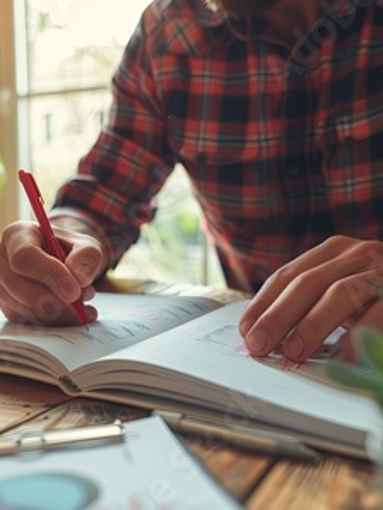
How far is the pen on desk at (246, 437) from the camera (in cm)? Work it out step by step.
Endpoints: (165, 421), (317, 453)
Actual size ≈ 8.9 cm
Size in the image = √((317 - 165)² + (453 - 421)²) = 155 px
Focal length ≈ 670 px
Distance from the camera = focal length · actual size / size in the image = 670 · 8.9 / 155 = 38.5 cm
